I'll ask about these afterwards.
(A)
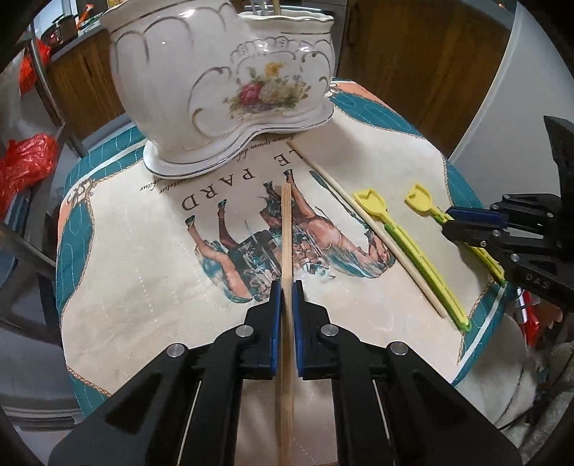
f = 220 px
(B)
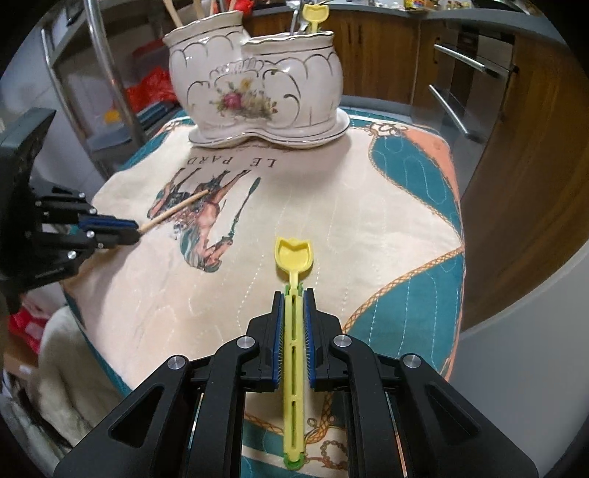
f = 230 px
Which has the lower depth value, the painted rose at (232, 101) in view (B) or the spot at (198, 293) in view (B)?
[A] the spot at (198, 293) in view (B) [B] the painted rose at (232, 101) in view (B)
[A] the spot at (198, 293) in view (B)
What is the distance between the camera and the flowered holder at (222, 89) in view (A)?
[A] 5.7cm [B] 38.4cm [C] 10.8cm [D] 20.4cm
[C] 10.8cm
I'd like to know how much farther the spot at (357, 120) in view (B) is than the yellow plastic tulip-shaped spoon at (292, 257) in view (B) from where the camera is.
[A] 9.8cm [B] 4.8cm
[A] 9.8cm
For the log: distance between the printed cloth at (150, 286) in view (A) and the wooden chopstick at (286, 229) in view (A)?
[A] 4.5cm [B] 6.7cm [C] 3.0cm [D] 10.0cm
[D] 10.0cm
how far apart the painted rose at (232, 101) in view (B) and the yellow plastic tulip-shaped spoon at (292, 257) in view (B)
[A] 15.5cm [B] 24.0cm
[A] 15.5cm
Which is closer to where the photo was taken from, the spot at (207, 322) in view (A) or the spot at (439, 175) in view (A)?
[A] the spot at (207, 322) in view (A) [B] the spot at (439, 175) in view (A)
[A] the spot at (207, 322) in view (A)
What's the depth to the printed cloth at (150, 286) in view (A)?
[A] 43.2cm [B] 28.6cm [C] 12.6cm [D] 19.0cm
[C] 12.6cm
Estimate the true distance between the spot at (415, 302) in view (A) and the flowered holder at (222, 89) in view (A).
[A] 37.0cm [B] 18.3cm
[B] 18.3cm
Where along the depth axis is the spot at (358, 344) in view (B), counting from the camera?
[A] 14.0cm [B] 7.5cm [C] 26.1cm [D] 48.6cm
[B] 7.5cm
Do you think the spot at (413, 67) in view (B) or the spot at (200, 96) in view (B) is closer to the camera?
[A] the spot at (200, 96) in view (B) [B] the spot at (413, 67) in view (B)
[A] the spot at (200, 96) in view (B)
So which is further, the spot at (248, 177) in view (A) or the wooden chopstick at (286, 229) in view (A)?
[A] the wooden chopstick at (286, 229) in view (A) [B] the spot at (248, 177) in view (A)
[B] the spot at (248, 177) in view (A)
